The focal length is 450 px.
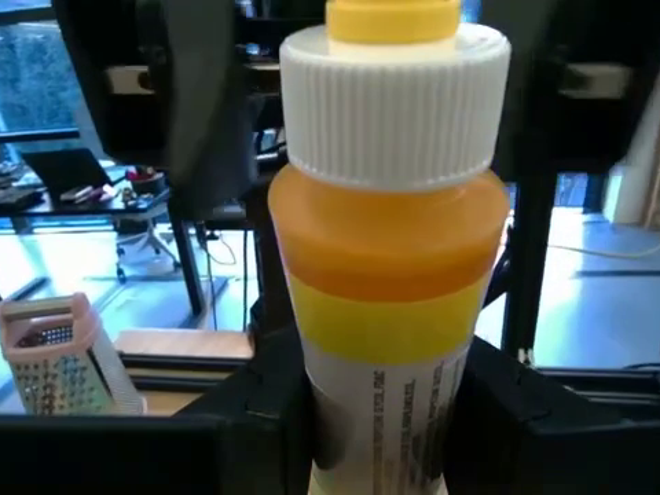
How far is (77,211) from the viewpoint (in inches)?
83.70

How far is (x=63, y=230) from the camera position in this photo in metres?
3.75

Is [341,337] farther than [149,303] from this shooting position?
No

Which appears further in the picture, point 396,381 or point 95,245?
point 95,245

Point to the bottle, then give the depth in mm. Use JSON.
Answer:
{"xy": [384, 261], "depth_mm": 53}

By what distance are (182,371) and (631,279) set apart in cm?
268.0

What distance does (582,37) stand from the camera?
0.13m

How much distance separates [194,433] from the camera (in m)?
0.04

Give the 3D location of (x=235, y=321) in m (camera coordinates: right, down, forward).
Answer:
(-0.504, 0.393, 2.369)

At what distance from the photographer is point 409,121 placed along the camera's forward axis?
0.05 m

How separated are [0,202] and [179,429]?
2742mm

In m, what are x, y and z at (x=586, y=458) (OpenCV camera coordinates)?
(0.027, 0.022, 0.046)

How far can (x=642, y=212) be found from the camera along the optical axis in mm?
3135

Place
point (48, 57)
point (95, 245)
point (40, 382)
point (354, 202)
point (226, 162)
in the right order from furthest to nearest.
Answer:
point (95, 245)
point (48, 57)
point (40, 382)
point (226, 162)
point (354, 202)

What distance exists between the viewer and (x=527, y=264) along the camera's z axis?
1.814ft

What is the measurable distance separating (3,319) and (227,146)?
0.63m

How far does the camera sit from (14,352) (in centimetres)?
57.4
